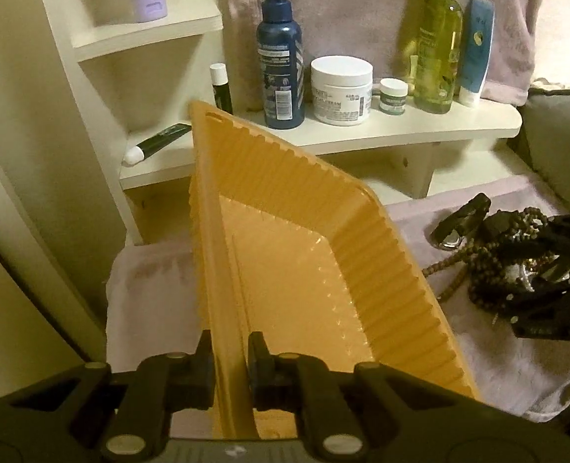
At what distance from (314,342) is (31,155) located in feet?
1.250

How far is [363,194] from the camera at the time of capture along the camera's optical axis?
0.361m

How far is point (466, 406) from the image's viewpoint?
0.228 feet

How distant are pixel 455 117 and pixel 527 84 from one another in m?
0.191

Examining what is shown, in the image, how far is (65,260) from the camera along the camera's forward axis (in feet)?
1.577

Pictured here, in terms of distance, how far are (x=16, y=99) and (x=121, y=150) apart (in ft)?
0.492

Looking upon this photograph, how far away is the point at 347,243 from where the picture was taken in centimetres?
36.3

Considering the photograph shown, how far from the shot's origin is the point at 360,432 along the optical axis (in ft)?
0.209

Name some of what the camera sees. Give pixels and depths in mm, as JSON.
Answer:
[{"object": "gold plastic tray", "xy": [294, 253], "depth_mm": 333}]

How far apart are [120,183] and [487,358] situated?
37.7 centimetres

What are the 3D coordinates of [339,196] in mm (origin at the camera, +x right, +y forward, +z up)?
(54, 360, 34)

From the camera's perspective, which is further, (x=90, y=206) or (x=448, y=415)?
(x=90, y=206)

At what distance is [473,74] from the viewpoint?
389 millimetres

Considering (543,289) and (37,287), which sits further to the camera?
(37,287)

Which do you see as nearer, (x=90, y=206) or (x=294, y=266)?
(x=294, y=266)

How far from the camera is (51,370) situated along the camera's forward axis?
45.7 centimetres

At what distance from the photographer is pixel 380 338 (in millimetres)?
291

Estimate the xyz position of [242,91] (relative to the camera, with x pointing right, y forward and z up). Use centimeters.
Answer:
(-4.2, 37.4, 14.9)
